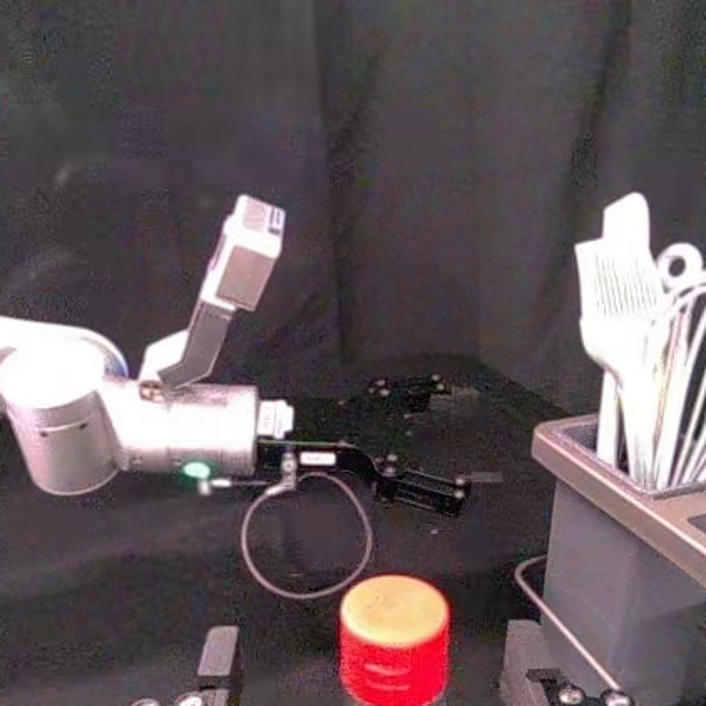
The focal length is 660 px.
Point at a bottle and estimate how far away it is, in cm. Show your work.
Position in the image: (395, 654)
Edges: (342, 678), (445, 678)
Span in pixels = 445 - 342 = 103 px
True span ~ 2.8 cm
Depth = focal length * true span / span in pixels = 660 * 2.8 / 103 = 17.9 cm
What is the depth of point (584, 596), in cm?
29.4
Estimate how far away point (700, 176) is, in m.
0.779
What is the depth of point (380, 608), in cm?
17.8
